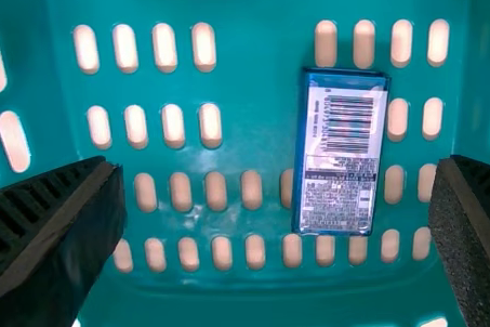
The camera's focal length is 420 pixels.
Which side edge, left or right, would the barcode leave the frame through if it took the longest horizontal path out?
left
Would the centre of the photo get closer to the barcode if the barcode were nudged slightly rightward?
no
